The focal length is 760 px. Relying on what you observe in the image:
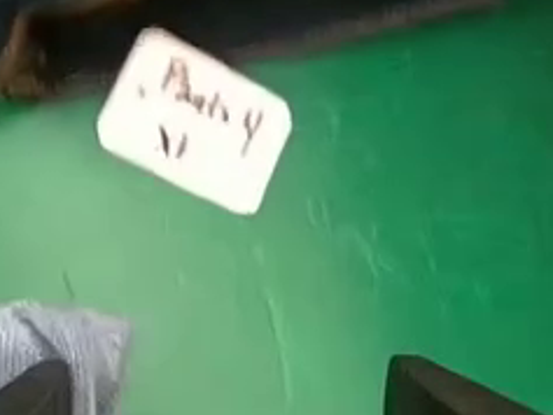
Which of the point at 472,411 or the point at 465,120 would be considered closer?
the point at 472,411

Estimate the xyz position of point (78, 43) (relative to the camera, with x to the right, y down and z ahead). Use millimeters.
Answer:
(-53, -44, 202)

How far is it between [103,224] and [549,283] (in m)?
0.14

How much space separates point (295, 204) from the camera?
221mm

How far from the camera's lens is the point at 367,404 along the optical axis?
0.689ft

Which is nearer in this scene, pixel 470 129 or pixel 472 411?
pixel 472 411

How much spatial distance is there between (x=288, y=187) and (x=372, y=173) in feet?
0.09

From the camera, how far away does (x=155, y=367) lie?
0.19 m

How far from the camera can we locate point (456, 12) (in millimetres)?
263

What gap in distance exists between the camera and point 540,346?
0.24m

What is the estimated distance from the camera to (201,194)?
21.0 cm

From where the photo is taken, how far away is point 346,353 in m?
0.21

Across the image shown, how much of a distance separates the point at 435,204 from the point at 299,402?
0.247 feet

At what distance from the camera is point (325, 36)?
235 millimetres

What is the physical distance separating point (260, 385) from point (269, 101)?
8.1cm

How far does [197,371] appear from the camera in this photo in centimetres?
19.5

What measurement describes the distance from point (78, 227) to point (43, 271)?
1.5cm

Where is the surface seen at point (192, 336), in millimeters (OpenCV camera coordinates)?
(-22, 34, 198)

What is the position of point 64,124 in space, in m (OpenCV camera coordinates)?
(-0.058, -0.023, 0.202)

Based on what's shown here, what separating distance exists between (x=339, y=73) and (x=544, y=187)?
7.5 centimetres

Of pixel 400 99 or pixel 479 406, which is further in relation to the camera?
pixel 400 99
